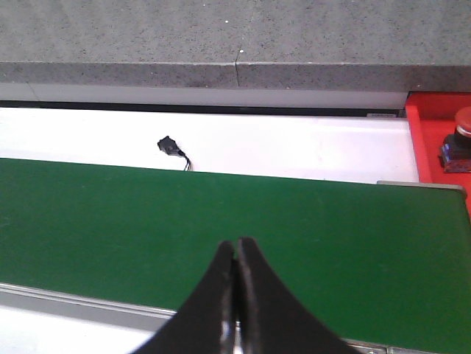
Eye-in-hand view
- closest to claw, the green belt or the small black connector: green belt
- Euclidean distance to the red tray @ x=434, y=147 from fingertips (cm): 42.7
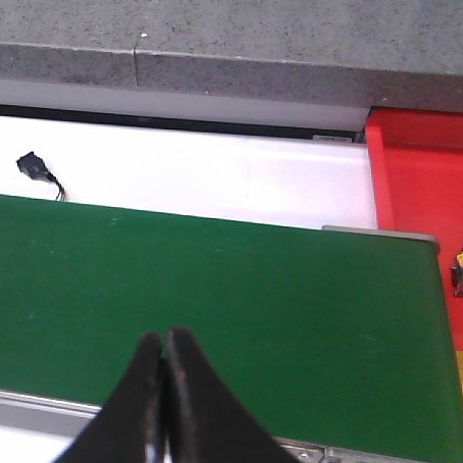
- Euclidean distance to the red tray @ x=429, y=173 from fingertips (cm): 44.6
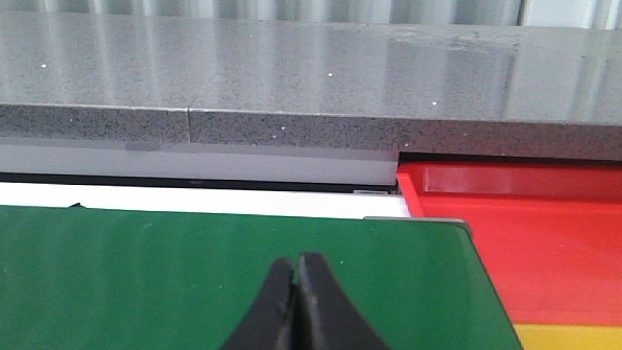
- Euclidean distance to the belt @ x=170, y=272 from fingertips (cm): 22.4
